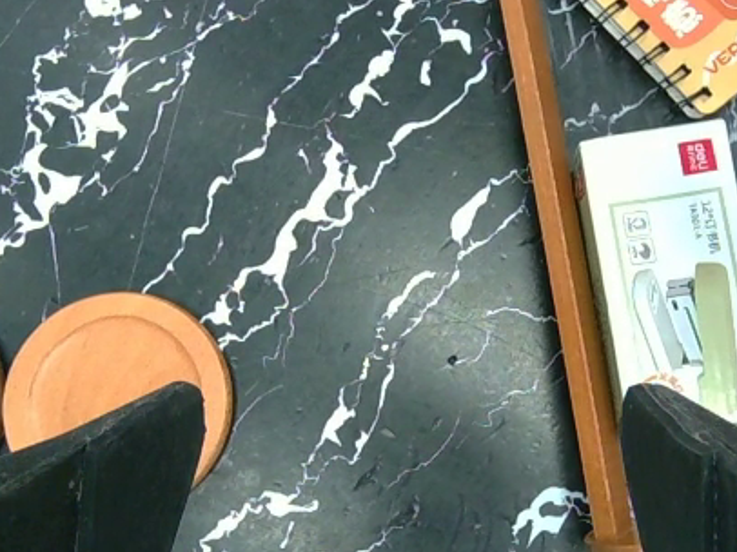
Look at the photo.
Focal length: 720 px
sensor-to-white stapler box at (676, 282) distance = 0.244 m
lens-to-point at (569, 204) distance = 0.273 m
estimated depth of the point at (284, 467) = 0.288 m
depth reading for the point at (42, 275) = 0.310 m
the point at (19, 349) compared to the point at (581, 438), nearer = The point at (581, 438)
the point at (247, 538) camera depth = 0.285 m
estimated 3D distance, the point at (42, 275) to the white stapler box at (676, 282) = 0.252 m
